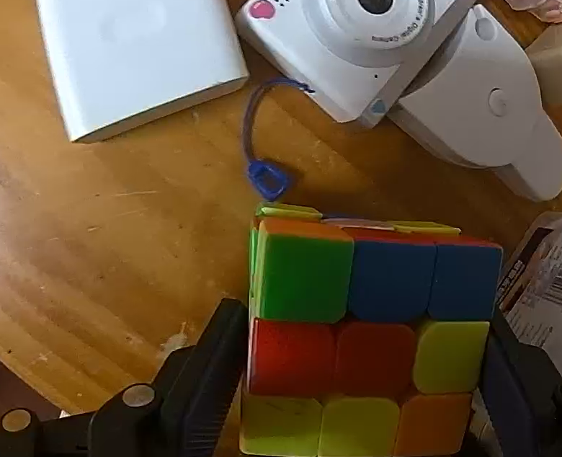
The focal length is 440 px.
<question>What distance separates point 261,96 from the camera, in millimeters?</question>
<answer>144mm</answer>
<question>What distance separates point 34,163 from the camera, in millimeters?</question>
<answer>133mm</answer>
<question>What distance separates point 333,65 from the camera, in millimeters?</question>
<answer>128mm</answer>
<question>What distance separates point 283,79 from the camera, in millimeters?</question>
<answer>136mm</answer>
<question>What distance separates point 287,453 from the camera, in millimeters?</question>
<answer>94mm</answer>
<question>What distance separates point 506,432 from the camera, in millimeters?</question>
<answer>76mm</answer>
